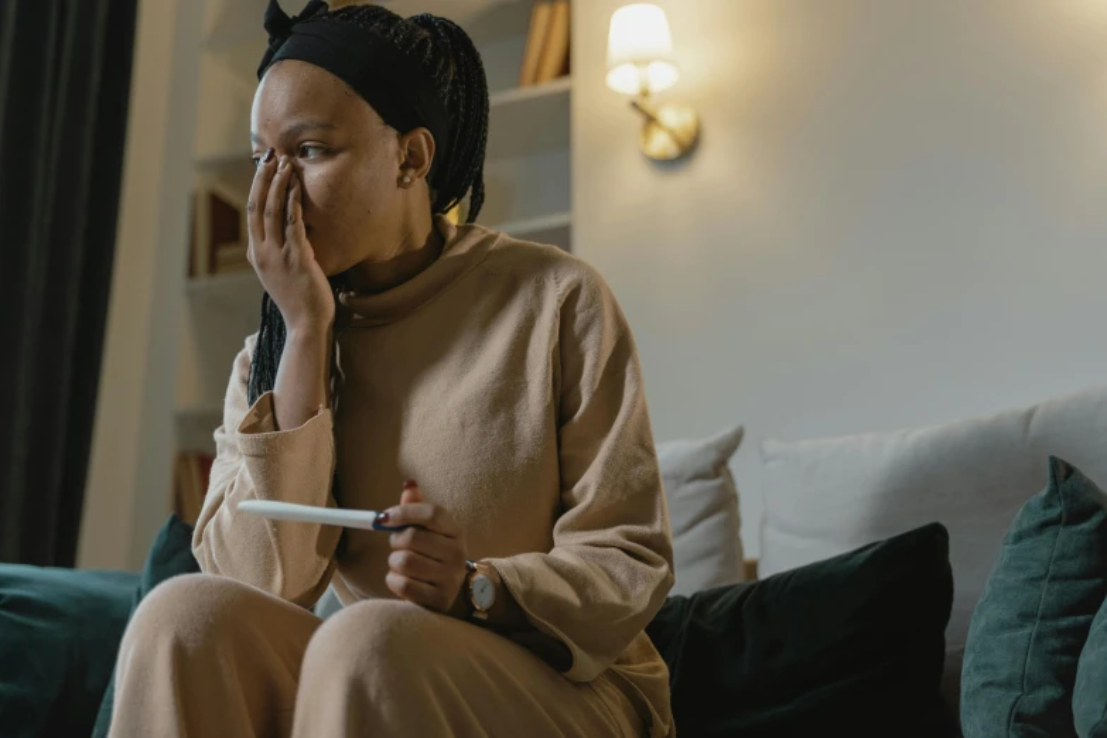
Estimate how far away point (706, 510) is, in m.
1.884
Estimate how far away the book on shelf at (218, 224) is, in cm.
307.8
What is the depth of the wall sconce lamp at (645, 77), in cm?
245.3
